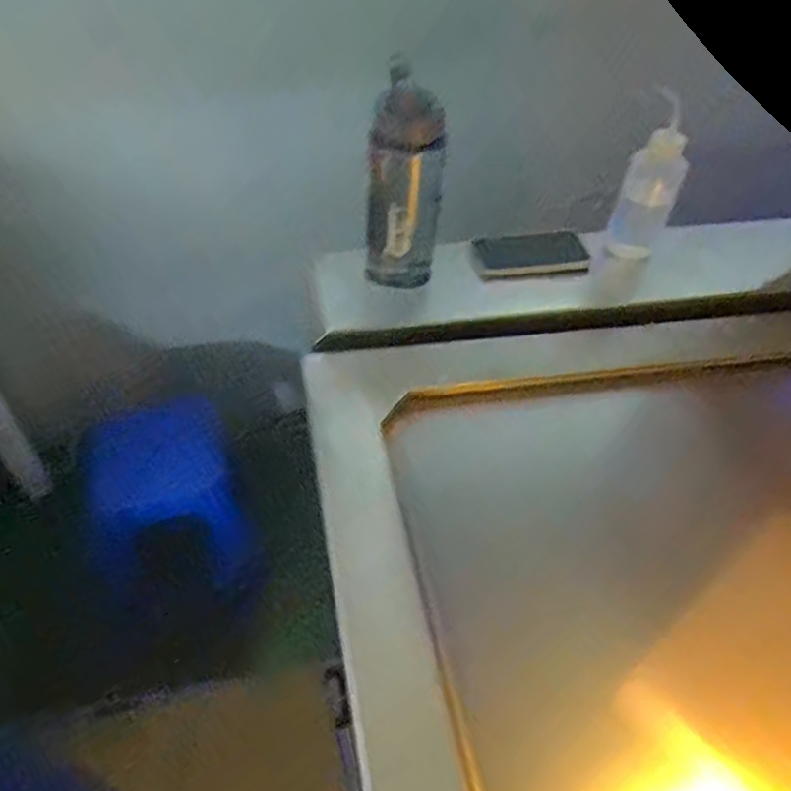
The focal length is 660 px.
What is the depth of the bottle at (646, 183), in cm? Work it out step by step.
Opposite edges: (678, 97), (616, 256)
Real size ~ 23.0 cm
Apparent size = sqrt((678 - 616)**2 + (256 - 97)**2) = 171 px
Depth = focal length * real size / apparent size = 660 * 23.0 / 171 = 88.8 cm
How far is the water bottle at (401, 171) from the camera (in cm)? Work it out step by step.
Opposite edges: (405, 61), (398, 288)
Real size ~ 28.3 cm
Apparent size = sqrt((405 - 398)**2 + (288 - 61)**2) = 227 px
Depth = focal length * real size / apparent size = 660 * 28.3 / 227 = 82.3 cm
